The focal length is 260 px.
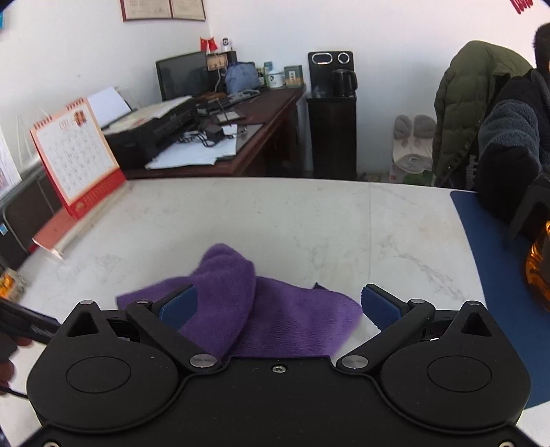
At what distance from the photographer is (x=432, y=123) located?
1488 mm

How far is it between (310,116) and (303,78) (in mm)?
327

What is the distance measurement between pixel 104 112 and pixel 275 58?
4.091ft

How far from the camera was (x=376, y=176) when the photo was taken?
1.839 meters

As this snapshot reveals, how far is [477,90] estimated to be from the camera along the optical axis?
607mm

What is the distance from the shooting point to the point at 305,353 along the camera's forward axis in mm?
202

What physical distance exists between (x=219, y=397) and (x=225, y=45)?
206.1cm

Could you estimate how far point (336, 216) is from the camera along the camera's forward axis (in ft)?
1.271

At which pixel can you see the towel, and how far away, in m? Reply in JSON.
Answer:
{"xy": [248, 309], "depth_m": 0.238}

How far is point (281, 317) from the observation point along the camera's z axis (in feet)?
0.779

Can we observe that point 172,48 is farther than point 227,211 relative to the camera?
Yes

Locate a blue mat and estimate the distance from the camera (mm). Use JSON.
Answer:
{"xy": [495, 275], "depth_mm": 247}

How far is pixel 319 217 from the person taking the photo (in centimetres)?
39.1

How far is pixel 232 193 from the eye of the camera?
0.483m

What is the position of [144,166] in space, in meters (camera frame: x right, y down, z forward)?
(-0.434, -0.195, 0.730)

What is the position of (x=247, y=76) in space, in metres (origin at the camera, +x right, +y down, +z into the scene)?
(-0.205, -0.976, 1.462)

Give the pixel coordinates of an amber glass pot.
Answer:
[538,268]

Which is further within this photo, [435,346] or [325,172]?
[325,172]

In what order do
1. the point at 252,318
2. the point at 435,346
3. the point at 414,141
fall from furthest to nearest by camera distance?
1. the point at 414,141
2. the point at 252,318
3. the point at 435,346
